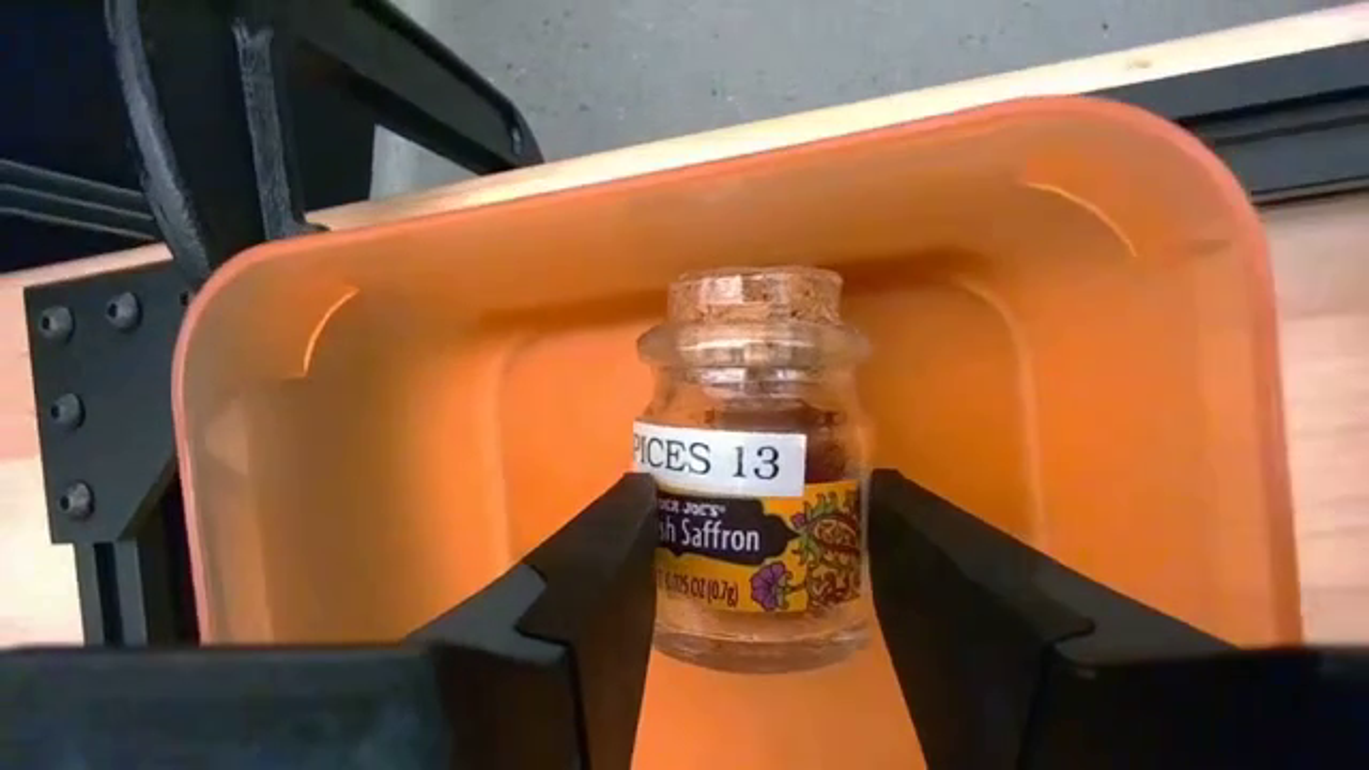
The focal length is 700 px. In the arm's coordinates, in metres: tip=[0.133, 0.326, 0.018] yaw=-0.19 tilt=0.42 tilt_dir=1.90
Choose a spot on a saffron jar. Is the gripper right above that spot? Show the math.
Saffron jar: at (747, 503)
Where the gripper would land: (754, 512)
Error right in the picture: about 0.001 m
Error up in the picture: about 0.004 m
Picture right, in the arm's axes = (cos(yaw), sin(yaw)) = (cos(-0.19), sin(-0.19)) = (0.982, -0.189)
Picture up, in the arm's axes = (-sin(yaw), cos(yaw)) = (0.189, 0.982)
Move = error right * picture right + error up * picture up = 0.001 * (0.982, -0.189) + 0.004 * (0.189, 0.982) = (0.002, 0.004) m
New position = tip + move = (0.133, 0.326) + (0.002, 0.004) = (0.135, 0.330) m
Distance to move = sqrt(0.002^2 + 0.004^2) = 0.004 m
Lined up (within 0.02 m)? 0.004 < 0.02, so yes
